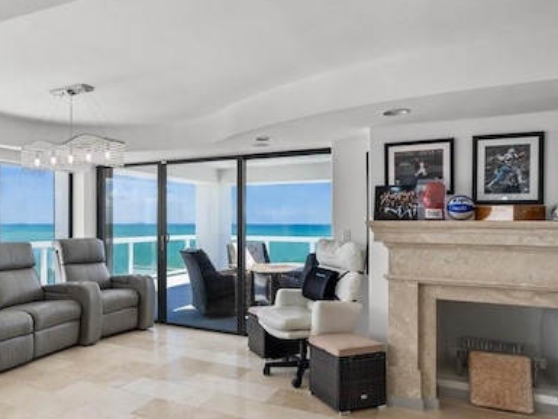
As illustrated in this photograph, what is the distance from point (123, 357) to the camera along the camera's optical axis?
167 inches

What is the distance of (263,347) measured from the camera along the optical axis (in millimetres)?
4278

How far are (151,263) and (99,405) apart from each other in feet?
9.97

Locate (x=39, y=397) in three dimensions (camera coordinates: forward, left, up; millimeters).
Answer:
(3186, 1816, -1432)

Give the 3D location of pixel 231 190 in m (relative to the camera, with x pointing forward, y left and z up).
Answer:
(5.49, 0.60, 0.23)

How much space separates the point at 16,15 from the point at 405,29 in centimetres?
196

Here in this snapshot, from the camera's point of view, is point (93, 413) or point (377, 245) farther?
point (377, 245)

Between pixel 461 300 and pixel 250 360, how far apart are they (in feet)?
6.47

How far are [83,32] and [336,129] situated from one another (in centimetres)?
224

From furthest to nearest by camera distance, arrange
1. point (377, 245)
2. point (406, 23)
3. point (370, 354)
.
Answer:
point (377, 245)
point (370, 354)
point (406, 23)

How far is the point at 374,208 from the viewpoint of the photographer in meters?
3.77

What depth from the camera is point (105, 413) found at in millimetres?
2955

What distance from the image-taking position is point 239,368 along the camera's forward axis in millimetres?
4037

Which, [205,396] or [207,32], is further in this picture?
[205,396]

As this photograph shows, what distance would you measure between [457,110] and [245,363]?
2779 mm

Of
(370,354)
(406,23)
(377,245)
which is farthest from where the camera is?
(377,245)

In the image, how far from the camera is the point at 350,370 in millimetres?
3196

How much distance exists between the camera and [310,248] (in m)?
5.25

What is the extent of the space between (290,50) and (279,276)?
2.93 metres

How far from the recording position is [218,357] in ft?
14.3

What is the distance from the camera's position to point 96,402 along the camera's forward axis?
10.3ft

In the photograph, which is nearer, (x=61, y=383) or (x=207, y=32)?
(x=207, y=32)

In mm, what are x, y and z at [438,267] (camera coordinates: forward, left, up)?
(3408, -1130, -421)
